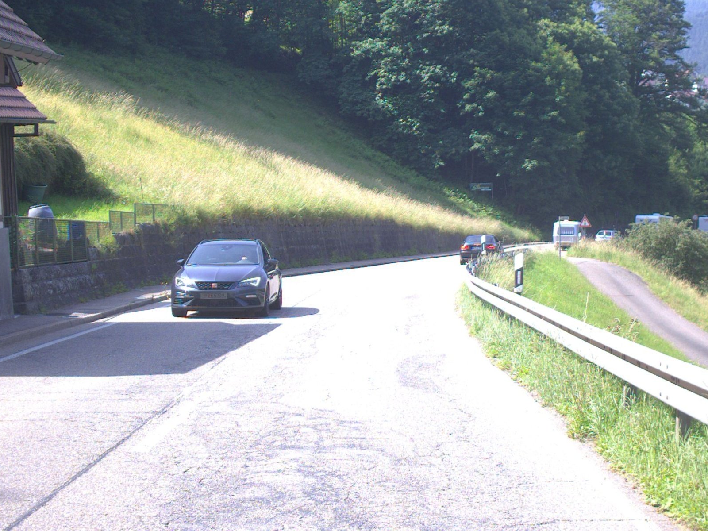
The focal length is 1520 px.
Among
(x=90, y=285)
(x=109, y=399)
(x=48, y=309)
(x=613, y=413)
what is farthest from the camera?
(x=90, y=285)

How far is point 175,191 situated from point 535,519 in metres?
41.5

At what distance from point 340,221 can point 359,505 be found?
2372 inches

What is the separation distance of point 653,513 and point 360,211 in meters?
64.3

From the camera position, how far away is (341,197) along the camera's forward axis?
71.7 meters

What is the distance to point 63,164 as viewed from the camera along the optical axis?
44.5 metres

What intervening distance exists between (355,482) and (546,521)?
159 cm

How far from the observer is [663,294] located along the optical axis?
71.6 m

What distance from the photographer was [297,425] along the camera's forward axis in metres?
12.2

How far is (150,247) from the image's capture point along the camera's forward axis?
41760 mm

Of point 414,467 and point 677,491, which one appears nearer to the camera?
point 677,491

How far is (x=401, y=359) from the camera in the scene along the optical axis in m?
18.9

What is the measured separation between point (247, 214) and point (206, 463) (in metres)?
44.0

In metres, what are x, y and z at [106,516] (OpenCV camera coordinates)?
(-1.34, 1.35, 8.22)

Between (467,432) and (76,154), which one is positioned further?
(76,154)

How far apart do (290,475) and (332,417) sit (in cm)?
303

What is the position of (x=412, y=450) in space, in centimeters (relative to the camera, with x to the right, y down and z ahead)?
(42, 132, 1091)

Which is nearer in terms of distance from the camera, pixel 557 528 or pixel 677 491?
pixel 557 528

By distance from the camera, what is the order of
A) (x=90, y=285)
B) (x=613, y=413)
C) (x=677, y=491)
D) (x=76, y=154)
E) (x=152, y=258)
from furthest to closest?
(x=76, y=154) > (x=152, y=258) > (x=90, y=285) > (x=613, y=413) > (x=677, y=491)

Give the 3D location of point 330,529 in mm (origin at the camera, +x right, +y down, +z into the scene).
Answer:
(-124, 1369, 7936)

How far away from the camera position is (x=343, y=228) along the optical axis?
6943cm

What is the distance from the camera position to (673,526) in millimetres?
8258

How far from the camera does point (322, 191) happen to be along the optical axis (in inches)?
2627
